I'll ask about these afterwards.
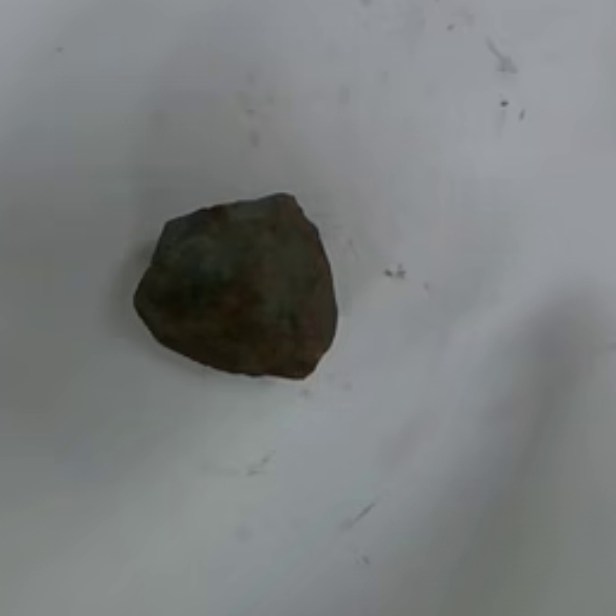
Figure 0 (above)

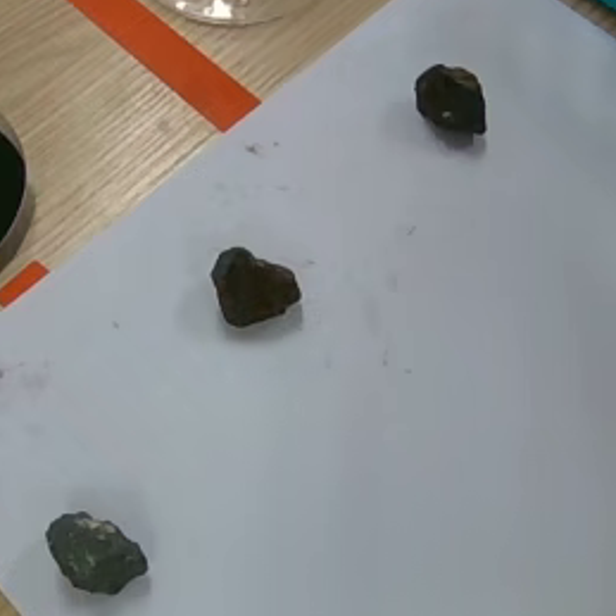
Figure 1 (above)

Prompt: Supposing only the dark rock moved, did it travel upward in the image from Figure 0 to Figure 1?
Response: No

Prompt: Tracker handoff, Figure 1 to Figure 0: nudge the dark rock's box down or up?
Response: Up

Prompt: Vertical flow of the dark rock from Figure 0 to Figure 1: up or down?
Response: Down

